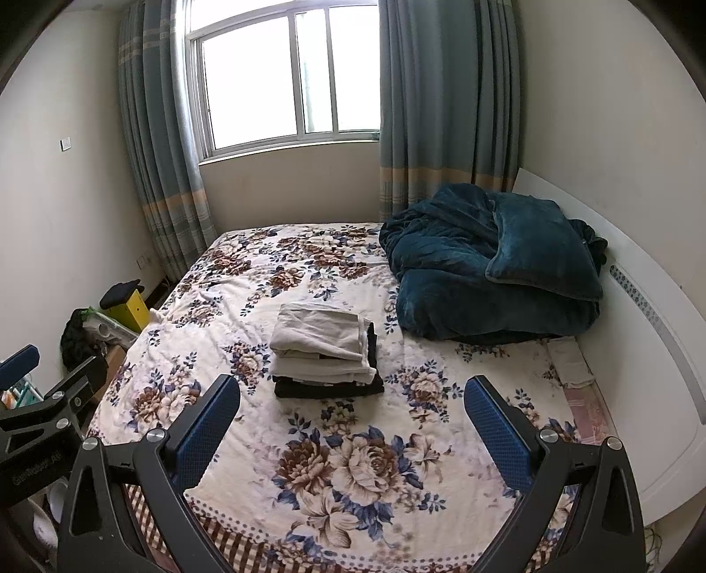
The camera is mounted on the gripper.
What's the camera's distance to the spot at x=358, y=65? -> 118.4 cm
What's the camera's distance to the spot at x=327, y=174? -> 156.4 cm
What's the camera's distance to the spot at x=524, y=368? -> 71.5 cm
